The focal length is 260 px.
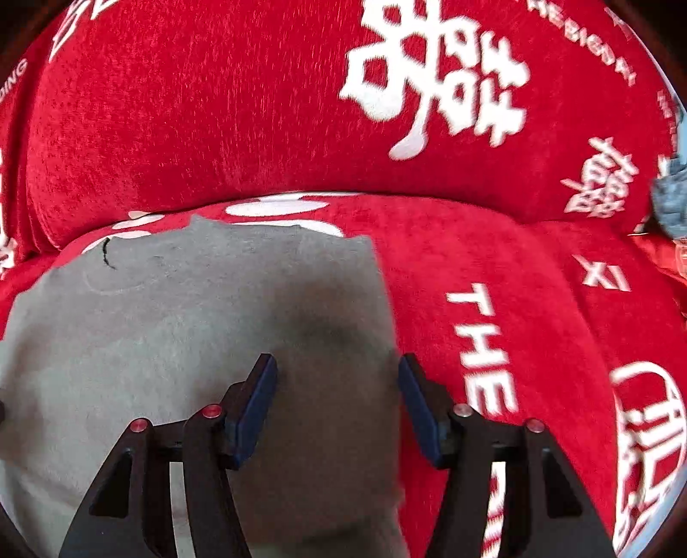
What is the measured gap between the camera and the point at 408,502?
90 mm

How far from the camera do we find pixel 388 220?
234 millimetres

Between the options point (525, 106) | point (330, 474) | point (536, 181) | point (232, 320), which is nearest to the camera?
point (330, 474)

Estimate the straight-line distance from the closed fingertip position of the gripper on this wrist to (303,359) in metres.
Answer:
0.019

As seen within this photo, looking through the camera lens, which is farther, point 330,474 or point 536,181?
point 536,181

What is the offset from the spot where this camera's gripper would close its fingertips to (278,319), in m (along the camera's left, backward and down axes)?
(0.035, -0.019, -0.021)

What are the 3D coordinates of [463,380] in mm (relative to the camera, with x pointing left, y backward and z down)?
(-72, -132, 50)

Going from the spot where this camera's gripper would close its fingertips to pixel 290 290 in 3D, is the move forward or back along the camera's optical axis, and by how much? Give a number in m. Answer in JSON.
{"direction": "forward", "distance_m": 0.033}

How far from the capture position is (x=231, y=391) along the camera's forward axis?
0.299ft

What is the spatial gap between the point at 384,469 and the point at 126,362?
163mm

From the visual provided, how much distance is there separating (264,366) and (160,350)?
0.271 ft

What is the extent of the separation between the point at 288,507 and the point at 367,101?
26.7cm

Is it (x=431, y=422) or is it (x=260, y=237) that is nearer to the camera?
(x=431, y=422)

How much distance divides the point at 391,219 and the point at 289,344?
156mm

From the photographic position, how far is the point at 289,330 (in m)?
0.144

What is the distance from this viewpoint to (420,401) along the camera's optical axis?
0.086m

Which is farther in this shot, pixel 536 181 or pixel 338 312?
pixel 536 181

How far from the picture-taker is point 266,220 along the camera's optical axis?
229 millimetres

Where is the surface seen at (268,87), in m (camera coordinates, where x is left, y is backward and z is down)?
(0.055, -0.159, -0.164)

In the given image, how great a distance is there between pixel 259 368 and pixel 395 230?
0.556 ft

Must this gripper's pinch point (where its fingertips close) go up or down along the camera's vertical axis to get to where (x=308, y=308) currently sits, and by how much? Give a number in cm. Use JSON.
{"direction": "up", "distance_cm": 2.7}

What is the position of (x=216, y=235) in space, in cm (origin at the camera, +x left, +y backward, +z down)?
(9.9, -19.9, -4.7)

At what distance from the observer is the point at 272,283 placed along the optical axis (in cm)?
16.6

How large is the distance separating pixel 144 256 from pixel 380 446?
0.239m

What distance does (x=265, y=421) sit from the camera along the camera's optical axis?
0.111 m

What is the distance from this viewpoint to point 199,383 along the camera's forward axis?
0.402ft

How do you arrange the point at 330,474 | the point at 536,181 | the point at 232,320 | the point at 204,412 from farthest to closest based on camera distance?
the point at 536,181 → the point at 232,320 → the point at 330,474 → the point at 204,412
